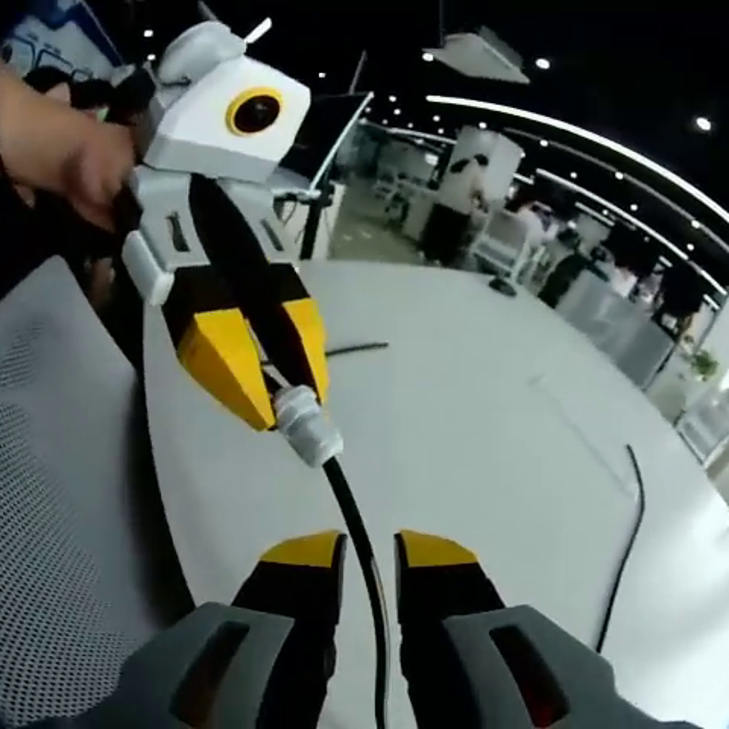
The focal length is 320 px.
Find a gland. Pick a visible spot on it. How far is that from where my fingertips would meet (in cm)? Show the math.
Where the fingertips would meet: at (366, 523), depth ≈ 12.5 cm
Gland: at (310, 429), depth ≈ 11.1 cm
Forward = object depth - fingertip depth = 11.1 - 12.5 = -1.4 cm
Right of the fingertips ≈ -2.0 cm
Down from the fingertips ≈ -4.3 cm
Distance = √(forward² + right² + down²) = √((-1.4)² + (-2.0)² + (-4.3)²) = 4.9 cm
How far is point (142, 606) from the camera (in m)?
0.142
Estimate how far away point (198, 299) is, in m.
0.099
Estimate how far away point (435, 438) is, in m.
0.361
